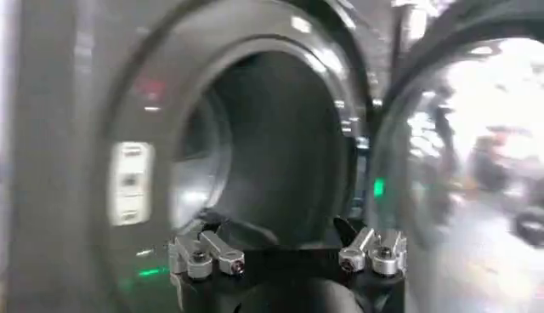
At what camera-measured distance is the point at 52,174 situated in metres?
0.24

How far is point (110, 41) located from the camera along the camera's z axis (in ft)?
0.84

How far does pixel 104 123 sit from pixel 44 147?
5.0 cm

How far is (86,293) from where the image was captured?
267 millimetres

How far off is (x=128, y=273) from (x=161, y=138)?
14.8 centimetres

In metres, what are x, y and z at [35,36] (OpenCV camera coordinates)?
(-0.197, -0.103, 0.231)

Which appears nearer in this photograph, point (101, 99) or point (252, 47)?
point (101, 99)

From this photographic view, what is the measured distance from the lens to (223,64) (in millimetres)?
343

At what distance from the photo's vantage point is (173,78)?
30.1cm

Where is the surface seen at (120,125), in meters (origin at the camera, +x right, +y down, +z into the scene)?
(-0.149, -0.034, 0.273)

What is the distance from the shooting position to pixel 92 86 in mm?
251

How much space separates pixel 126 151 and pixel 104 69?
0.08m

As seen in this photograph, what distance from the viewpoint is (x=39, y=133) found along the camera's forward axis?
0.23 m

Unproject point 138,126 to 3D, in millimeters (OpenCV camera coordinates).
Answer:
(-137, -34, 285)

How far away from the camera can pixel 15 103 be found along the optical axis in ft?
0.75

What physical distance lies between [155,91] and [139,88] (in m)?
0.02

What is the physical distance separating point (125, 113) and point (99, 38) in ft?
0.23

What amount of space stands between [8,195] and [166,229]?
0.468ft

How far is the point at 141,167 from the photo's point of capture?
29.5 cm

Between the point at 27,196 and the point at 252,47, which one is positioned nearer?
the point at 27,196

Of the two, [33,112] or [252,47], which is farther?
[252,47]
